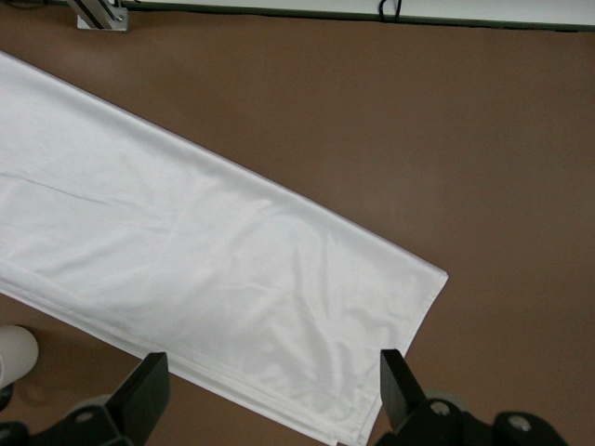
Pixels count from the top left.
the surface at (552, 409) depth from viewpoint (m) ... 0.634
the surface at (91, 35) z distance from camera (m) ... 0.607
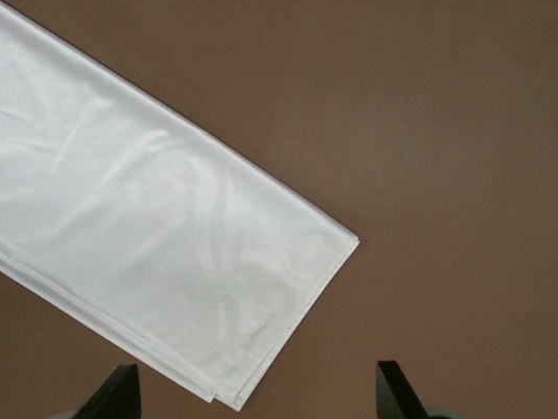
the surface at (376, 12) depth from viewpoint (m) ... 0.589
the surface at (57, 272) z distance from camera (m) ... 0.629
